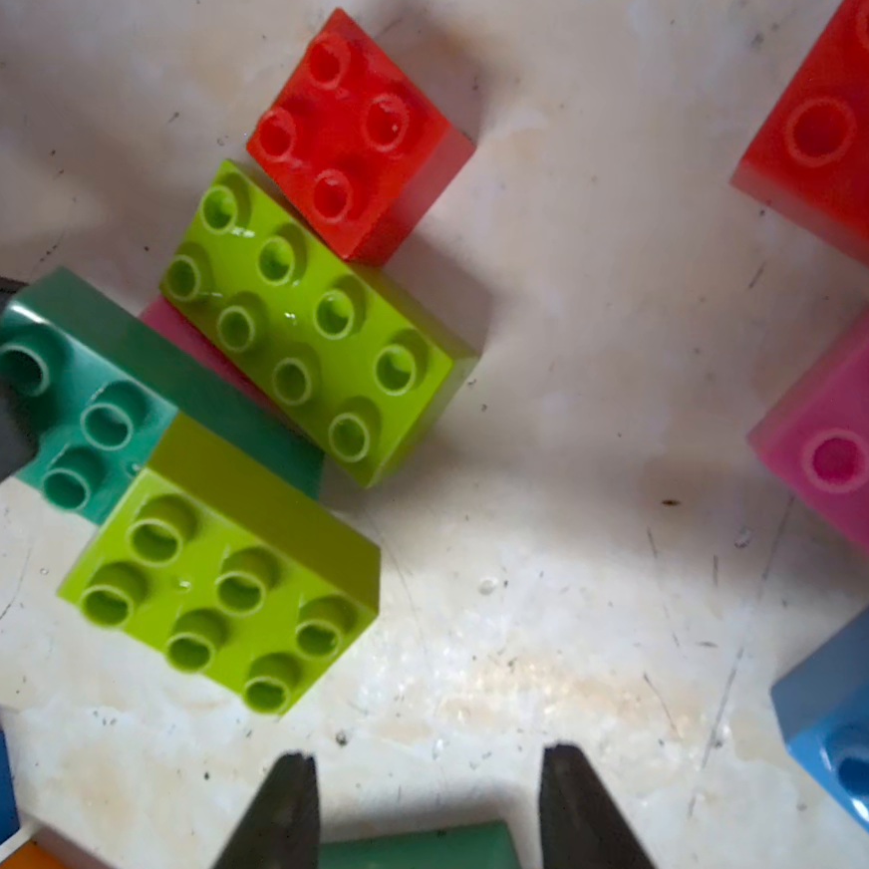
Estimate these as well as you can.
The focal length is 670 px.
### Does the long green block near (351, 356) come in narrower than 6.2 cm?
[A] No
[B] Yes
B

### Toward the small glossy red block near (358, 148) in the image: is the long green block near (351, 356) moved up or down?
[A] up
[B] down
A

